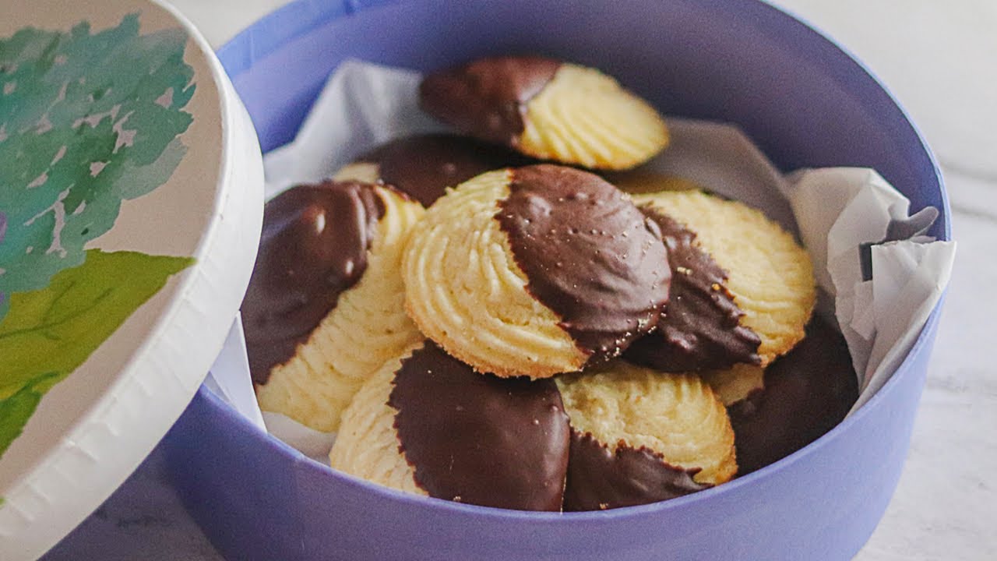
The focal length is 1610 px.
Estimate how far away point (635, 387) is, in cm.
36.3
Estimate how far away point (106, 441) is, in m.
0.30
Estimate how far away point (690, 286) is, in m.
0.37
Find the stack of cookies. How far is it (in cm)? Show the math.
Pixel: (523, 301)
Endpoints: (253, 276), (847, 357)
Span in pixels = sqrt((847 - 253)**2 + (357 - 276)**2) = 599 px
True span ~ 13.6 cm
Distance from the camera = focal length * true span / span in pixels = 1610 * 13.6 / 599 = 36.6 cm
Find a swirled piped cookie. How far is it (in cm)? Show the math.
Pixel: (536, 270)
Endpoints: (404, 274), (667, 269)
Span in pixels = sqrt((667 - 404)**2 + (274 - 269)**2) = 263 px
True span ~ 5.8 cm
Distance from the camera = focal length * true span / span in pixels = 1610 * 5.8 / 263 = 35.5 cm
